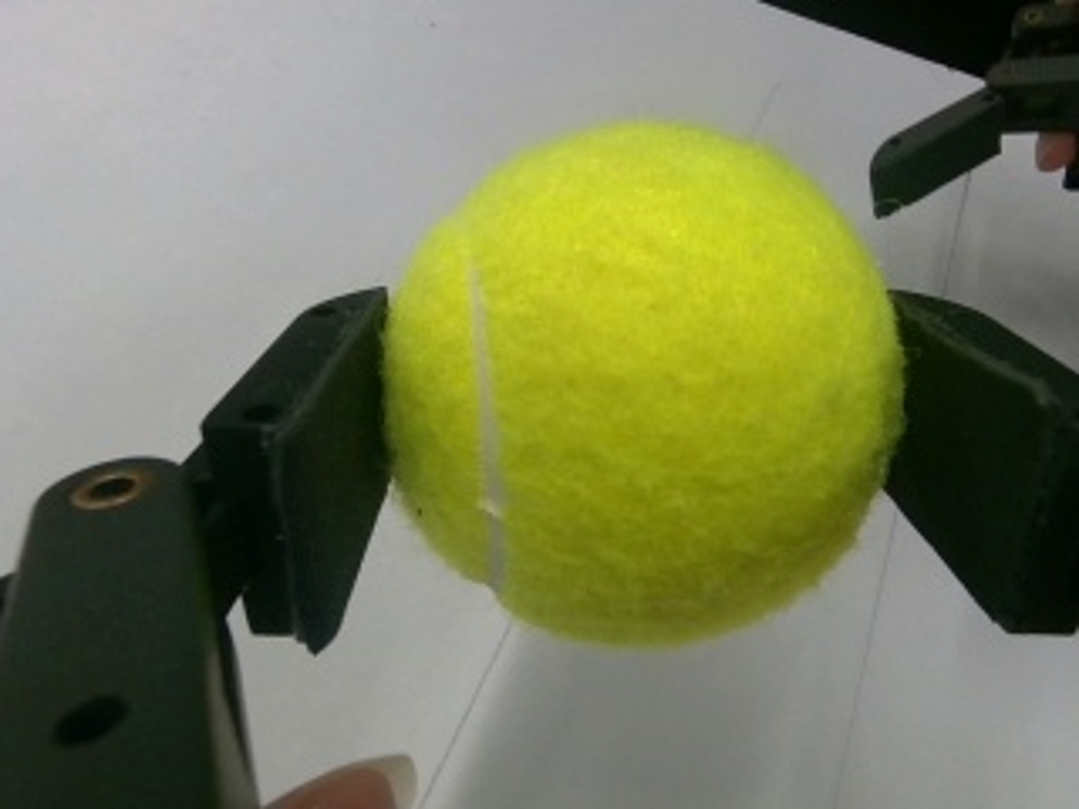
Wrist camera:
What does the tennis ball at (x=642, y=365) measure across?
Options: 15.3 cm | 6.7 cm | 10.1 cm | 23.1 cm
6.7 cm
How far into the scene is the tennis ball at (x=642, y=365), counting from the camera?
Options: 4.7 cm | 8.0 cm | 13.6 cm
8.0 cm
